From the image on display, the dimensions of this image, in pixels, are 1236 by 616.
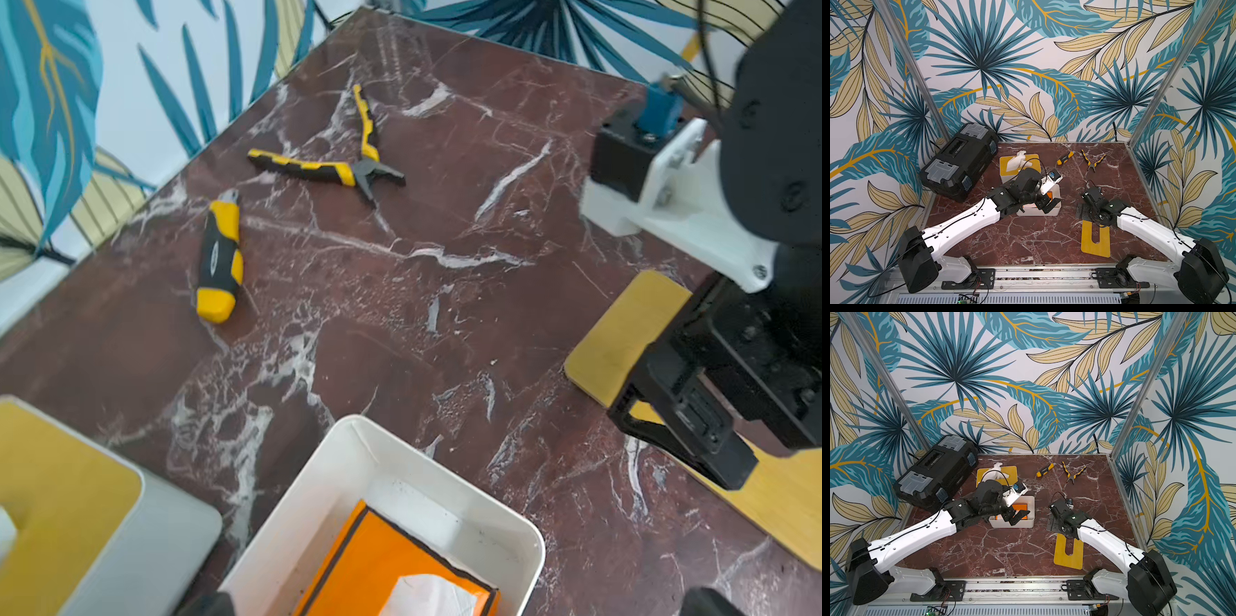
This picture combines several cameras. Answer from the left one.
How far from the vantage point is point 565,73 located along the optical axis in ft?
1.814

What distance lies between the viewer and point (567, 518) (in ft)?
0.988

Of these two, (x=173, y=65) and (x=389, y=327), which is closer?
(x=389, y=327)

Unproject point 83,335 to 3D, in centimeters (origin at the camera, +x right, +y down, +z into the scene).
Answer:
(-29.2, 2.6, 45.0)

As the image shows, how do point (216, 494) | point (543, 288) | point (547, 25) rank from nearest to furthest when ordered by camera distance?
1. point (216, 494)
2. point (543, 288)
3. point (547, 25)

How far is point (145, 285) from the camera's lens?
0.471 meters

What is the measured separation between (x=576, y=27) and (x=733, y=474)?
578 millimetres

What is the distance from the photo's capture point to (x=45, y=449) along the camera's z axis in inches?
11.09

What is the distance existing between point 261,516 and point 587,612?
0.230 metres

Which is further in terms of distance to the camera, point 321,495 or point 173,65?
point 173,65

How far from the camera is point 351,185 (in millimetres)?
497

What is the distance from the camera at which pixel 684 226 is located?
0.640 ft

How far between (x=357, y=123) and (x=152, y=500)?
42.2cm

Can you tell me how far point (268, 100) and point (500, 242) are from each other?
1.157 ft

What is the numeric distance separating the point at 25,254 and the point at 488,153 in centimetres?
46.6

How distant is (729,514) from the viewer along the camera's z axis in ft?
0.933

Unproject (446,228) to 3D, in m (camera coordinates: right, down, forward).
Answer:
(0.036, -0.070, 0.455)

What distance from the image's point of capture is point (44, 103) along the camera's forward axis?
1.539 ft

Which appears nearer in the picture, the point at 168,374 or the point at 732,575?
the point at 732,575

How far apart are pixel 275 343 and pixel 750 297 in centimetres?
34.6

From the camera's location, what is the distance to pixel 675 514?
29.0 cm

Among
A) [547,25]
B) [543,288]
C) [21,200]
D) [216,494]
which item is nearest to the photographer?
[216,494]

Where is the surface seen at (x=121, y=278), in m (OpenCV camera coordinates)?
(-0.275, -0.023, 0.480)
